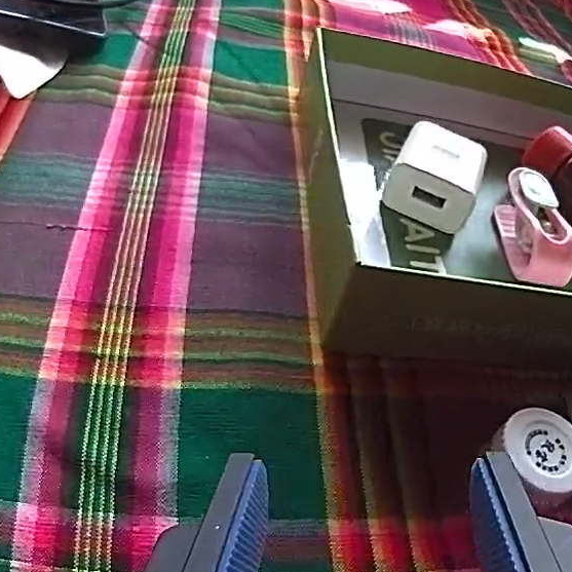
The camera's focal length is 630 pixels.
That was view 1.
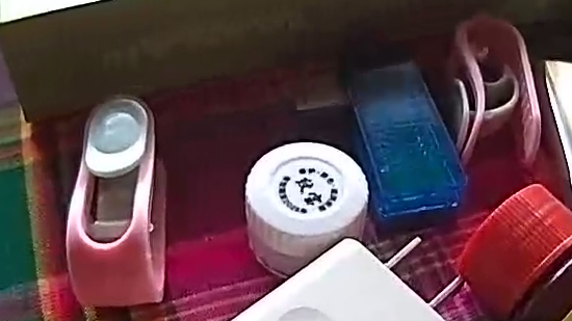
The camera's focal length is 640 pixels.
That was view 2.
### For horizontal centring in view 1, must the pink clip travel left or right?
left

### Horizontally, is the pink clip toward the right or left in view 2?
right

